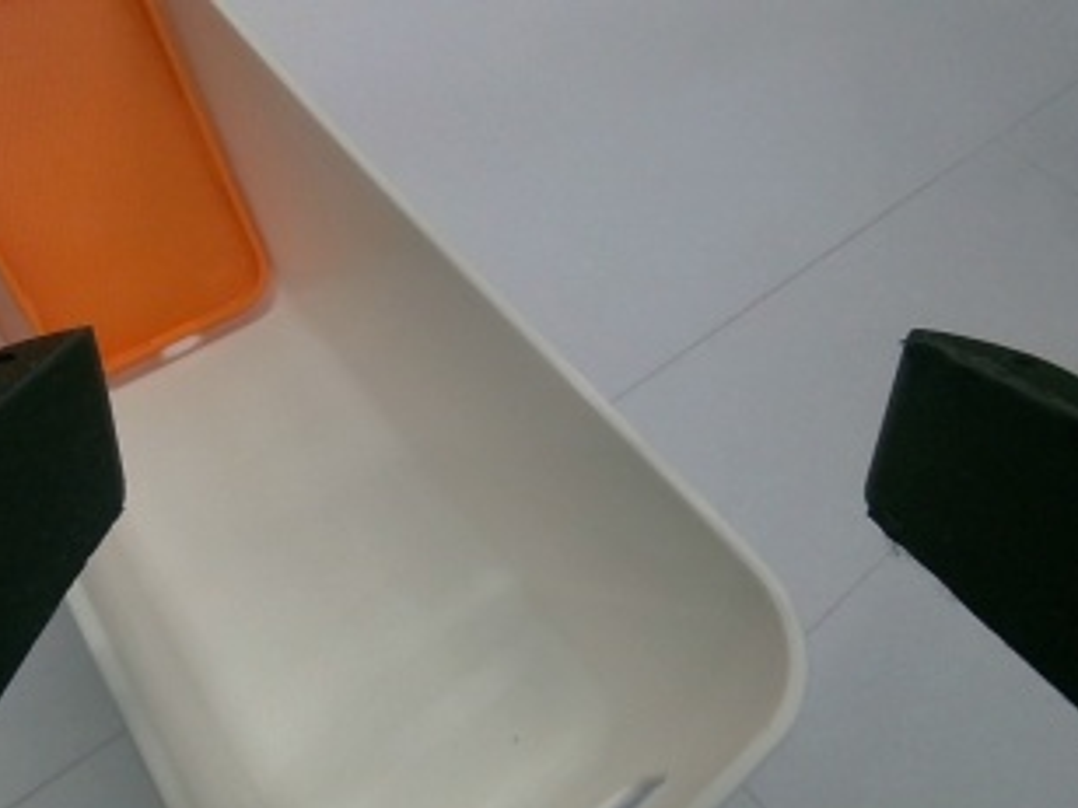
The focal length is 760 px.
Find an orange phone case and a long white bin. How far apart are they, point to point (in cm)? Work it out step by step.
Orange phone case: pixel (43, 96), depth ≈ 21.8 cm
Long white bin: pixel (442, 631), depth ≈ 21.1 cm
Gap in the image plane ≈ 19.1 cm
Depth gap = 21.8 - 21.1 = 0.7 cm
Distance = √(gap in the image plane² + depth gap²) = √(19.1² + 0.7²) = 19.1 cm
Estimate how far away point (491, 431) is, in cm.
18.6
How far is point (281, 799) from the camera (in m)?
0.187
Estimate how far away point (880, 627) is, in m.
0.225
